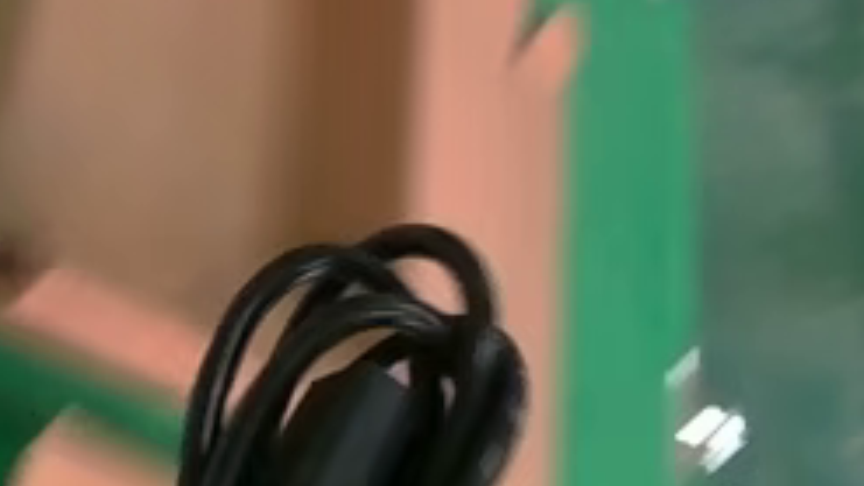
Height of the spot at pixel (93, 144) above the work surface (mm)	0
